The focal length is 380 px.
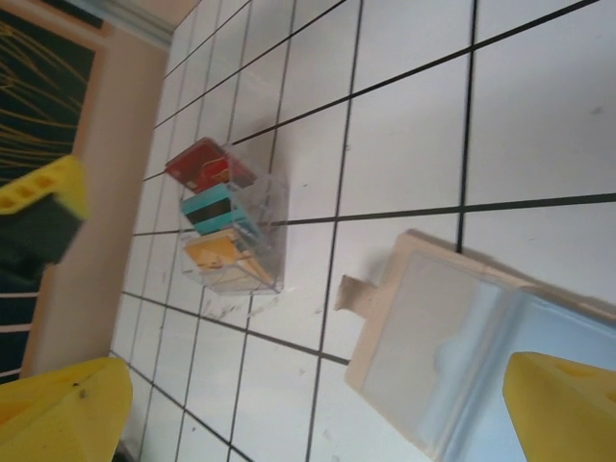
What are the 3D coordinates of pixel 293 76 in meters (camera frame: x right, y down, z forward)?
(-0.014, -0.156, 0.372)

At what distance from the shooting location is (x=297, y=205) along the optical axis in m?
0.326

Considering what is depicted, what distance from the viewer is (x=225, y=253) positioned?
1.028 ft

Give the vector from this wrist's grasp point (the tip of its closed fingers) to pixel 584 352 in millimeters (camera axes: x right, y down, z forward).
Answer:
(112, 14, 62)

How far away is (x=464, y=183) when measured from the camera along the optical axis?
215mm

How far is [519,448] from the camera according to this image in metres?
0.164

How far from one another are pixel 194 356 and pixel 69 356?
38.7cm

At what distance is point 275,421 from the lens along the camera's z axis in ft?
0.968

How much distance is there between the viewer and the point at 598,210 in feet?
0.539

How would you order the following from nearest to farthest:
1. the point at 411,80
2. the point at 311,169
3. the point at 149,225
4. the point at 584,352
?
1. the point at 584,352
2. the point at 411,80
3. the point at 311,169
4. the point at 149,225

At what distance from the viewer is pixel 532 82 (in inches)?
7.71

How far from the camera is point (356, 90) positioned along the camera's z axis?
29.7 centimetres

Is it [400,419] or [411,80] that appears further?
[411,80]

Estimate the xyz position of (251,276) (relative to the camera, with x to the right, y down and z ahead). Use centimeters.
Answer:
(-4.6, 3.5, 31.6)

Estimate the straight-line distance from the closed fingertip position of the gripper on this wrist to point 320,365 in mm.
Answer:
188

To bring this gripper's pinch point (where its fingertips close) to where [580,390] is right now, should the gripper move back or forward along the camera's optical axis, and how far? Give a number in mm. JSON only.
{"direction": "back", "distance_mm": 24}

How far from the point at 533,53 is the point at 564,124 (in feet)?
0.152

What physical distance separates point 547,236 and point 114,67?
0.797m

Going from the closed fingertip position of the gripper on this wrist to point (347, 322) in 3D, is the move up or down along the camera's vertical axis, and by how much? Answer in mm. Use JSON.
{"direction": "down", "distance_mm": 25}

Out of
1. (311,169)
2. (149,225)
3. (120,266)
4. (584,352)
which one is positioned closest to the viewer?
(584,352)

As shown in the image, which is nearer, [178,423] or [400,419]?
[400,419]

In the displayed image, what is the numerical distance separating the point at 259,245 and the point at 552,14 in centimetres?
24.6

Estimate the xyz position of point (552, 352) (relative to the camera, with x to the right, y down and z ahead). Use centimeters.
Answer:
(10.6, 5.1, 16.3)

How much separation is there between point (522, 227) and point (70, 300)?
709 mm

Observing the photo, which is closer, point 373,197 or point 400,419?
point 400,419

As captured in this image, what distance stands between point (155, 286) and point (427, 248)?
1.421 feet

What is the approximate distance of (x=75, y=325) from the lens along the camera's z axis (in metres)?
0.660
